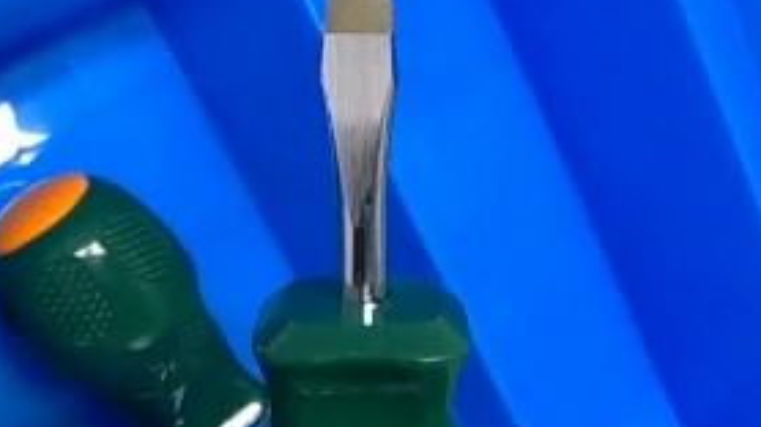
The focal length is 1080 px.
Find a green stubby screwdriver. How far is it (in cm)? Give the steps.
Position in the image: (110, 310)
Edges: (69, 376), (191, 254)
Apparent size = √((191 − 69)² + (376 − 254)²) = 173 px
Real size ≈ 3.1 cm
Depth = focal length × real size / apparent size = 1080 × 3.1 / 173 = 19.4 cm
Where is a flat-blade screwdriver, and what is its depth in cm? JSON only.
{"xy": [362, 379], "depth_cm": 12.4}
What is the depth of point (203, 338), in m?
0.194
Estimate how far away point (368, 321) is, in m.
0.125
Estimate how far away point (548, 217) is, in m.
0.280
